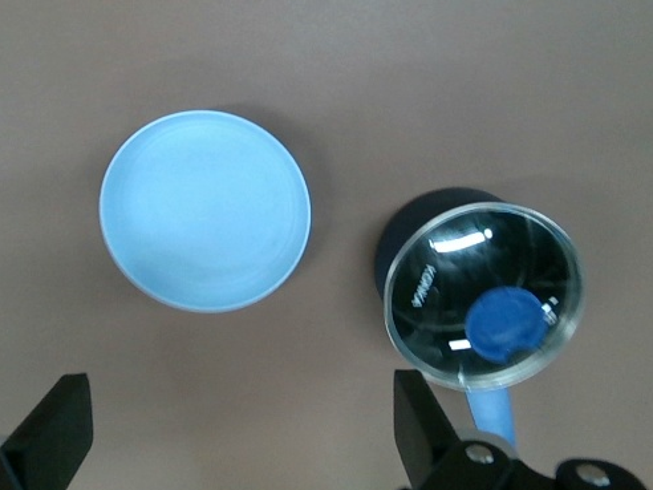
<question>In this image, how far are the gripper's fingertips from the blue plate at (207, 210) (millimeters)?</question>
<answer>About 346 mm</answer>
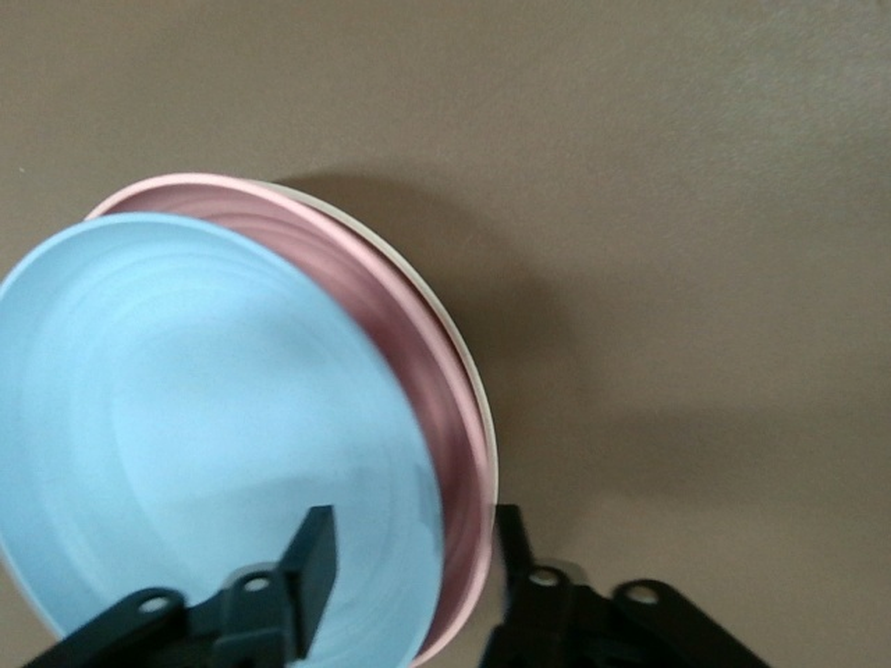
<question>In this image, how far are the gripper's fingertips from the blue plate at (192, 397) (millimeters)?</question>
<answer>About 97 mm</answer>
